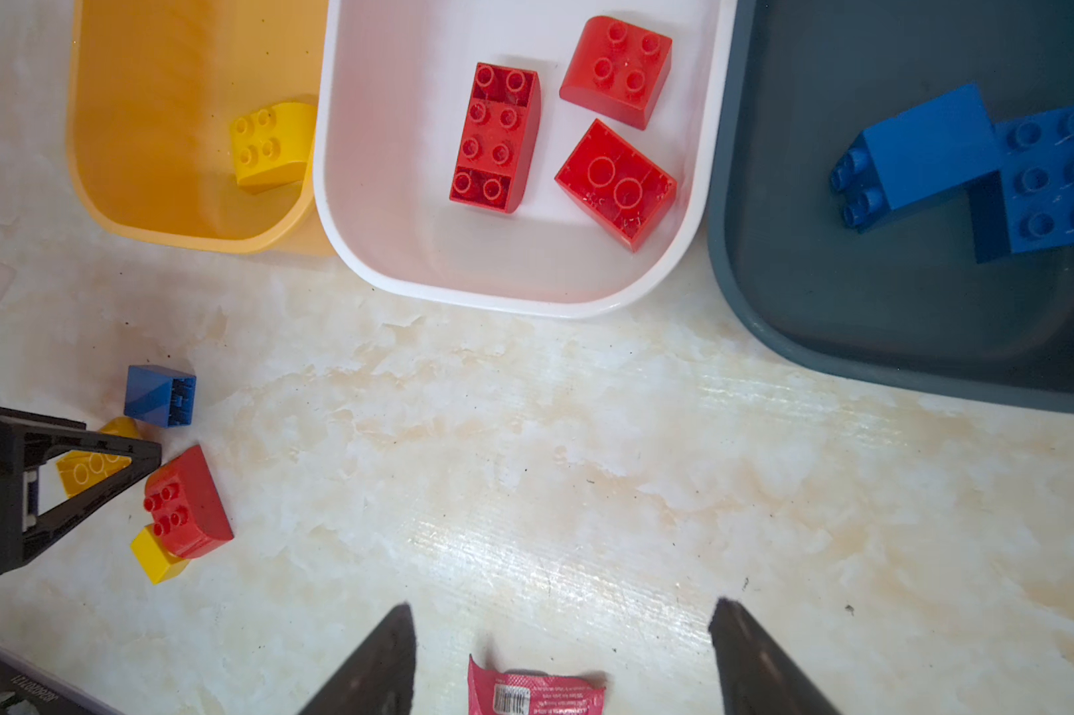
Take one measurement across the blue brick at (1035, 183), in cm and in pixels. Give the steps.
True size ≈ 4.7 cm
Opposite edges: (1023, 119), (1048, 248)
Size in pixels = √((1048 - 1023)² + (248 - 119)²) = 131 px
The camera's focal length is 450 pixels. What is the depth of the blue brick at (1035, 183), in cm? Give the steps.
Depth = focal length · true size / size in pixels = 450 · 4.7 / 131 = 16.1 cm
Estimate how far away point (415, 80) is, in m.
0.24
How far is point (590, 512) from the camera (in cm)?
23.6
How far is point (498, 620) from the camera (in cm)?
24.9
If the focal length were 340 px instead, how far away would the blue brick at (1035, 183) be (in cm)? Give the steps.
Depth = focal length · true size / size in pixels = 340 · 4.7 / 131 = 12.2 cm
